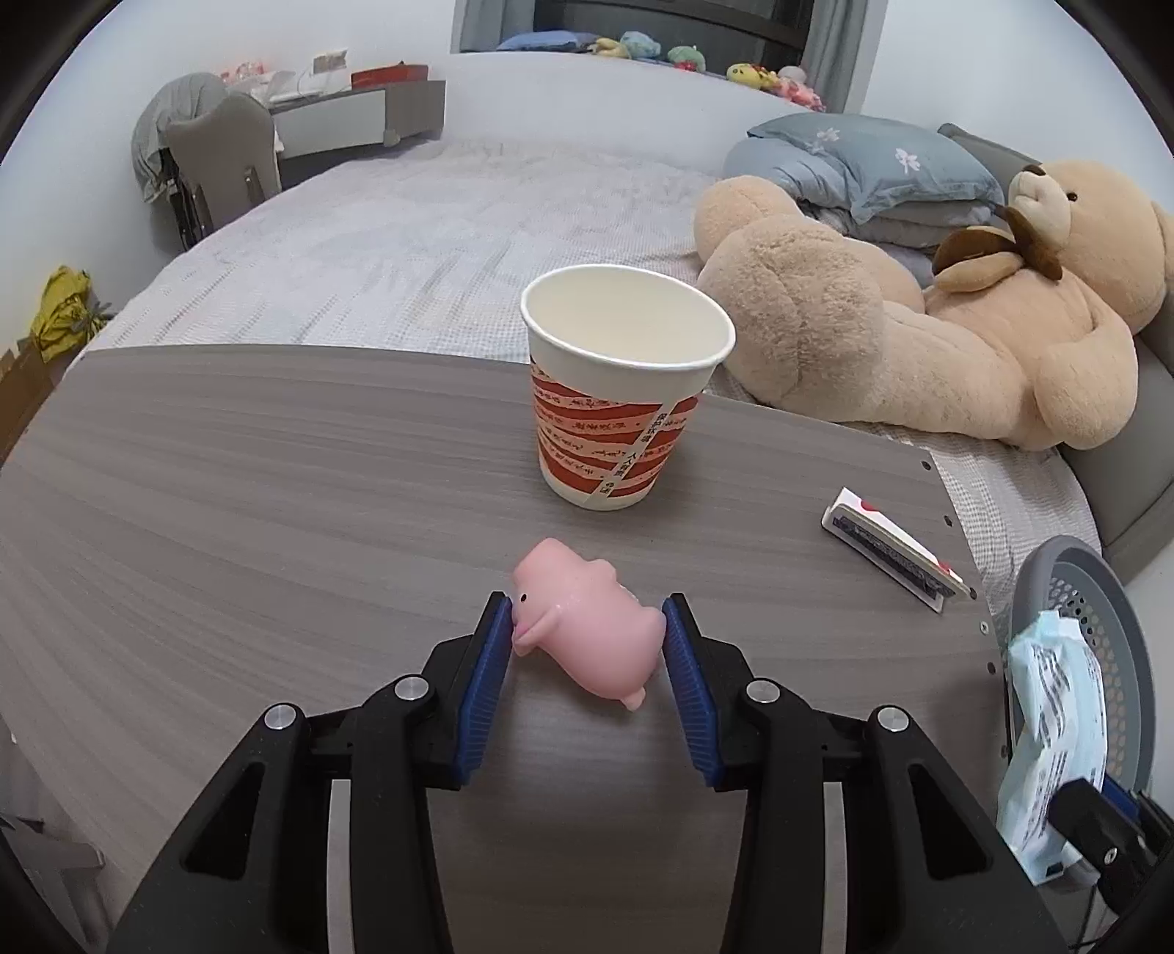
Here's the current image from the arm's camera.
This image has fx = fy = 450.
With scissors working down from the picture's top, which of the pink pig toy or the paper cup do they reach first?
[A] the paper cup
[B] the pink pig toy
A
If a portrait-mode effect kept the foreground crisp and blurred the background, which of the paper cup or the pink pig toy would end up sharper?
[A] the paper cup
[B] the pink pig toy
B
